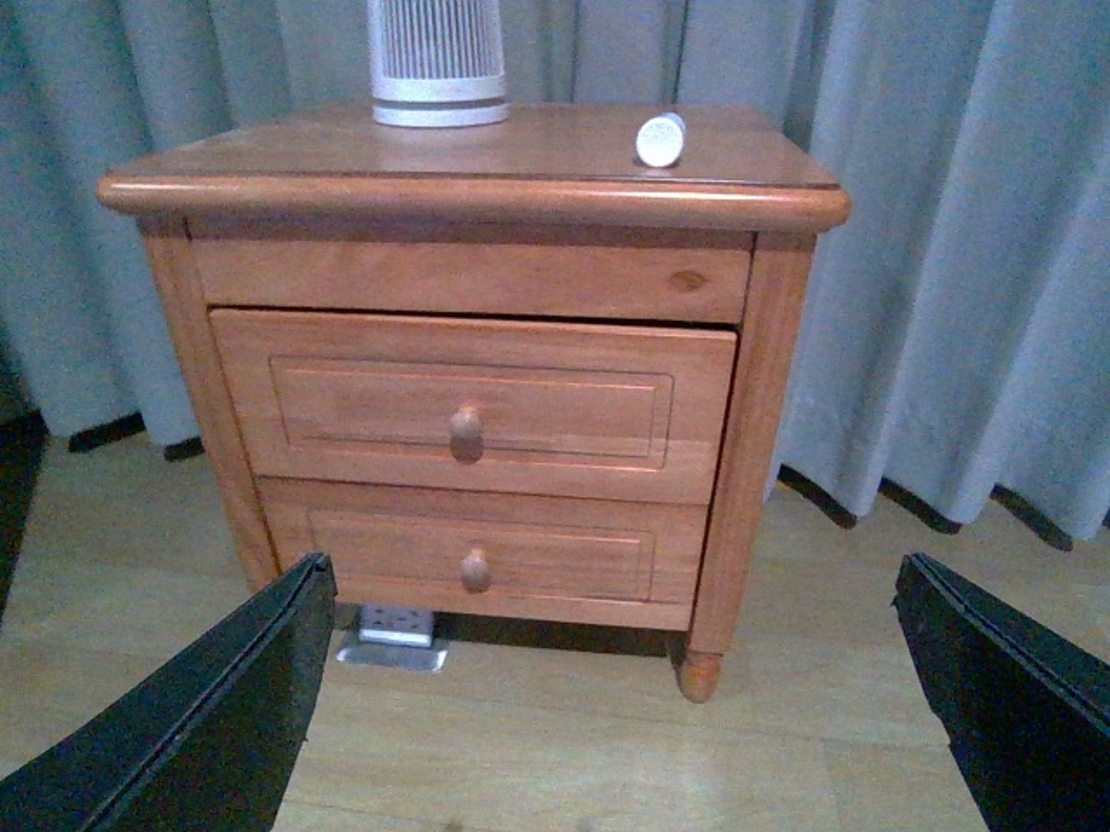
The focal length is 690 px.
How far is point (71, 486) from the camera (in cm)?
97.1
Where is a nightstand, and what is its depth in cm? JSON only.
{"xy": [763, 347], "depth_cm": 46.7}
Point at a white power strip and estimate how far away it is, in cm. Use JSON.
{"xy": [398, 633], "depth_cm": 72.1}
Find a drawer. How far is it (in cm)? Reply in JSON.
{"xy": [467, 406], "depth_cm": 50.9}
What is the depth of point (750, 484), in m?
0.52
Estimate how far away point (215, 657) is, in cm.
7.5
